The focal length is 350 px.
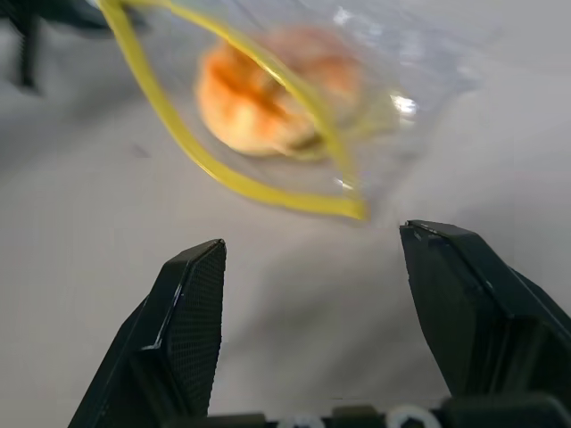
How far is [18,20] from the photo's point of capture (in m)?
0.209

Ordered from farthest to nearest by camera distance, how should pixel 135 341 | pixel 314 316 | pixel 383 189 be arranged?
pixel 383 189 > pixel 314 316 > pixel 135 341

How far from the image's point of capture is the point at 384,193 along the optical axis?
0.159 m

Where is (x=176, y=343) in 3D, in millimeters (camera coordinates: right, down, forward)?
(-19, 24, 64)

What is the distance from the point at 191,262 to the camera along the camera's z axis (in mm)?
77

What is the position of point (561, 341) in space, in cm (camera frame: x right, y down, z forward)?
(4.6, 2.1, 5.7)

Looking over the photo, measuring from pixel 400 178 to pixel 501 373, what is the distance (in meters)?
0.111

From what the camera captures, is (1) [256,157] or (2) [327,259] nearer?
(2) [327,259]

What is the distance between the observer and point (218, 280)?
0.303 feet

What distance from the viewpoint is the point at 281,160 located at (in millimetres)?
187

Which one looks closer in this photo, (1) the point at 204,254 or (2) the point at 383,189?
(1) the point at 204,254

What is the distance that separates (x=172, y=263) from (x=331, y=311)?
0.065 meters

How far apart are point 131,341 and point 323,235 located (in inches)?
3.95

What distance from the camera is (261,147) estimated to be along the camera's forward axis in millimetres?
180

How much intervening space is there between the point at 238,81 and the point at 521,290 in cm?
14.7

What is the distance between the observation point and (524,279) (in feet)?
0.207

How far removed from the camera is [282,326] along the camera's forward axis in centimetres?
11.9
